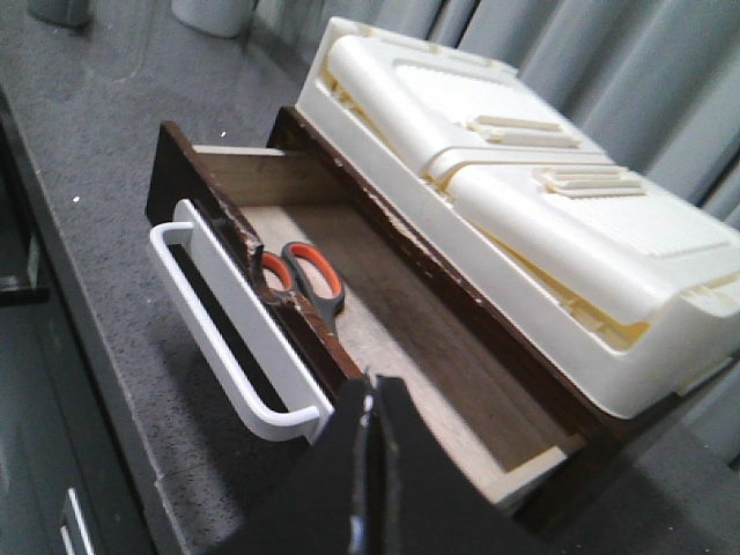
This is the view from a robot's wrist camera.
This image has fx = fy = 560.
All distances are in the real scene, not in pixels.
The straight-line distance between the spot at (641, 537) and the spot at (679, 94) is 21.3 inches.
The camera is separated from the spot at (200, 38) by 45.1 inches.
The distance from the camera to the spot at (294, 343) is 11.3 inches.
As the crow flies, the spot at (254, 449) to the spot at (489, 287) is 9.4 inches.
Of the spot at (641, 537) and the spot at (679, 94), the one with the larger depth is the spot at (679, 94).
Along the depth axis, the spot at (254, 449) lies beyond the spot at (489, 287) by 4.7 inches.
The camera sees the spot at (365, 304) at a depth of 16.7 inches.
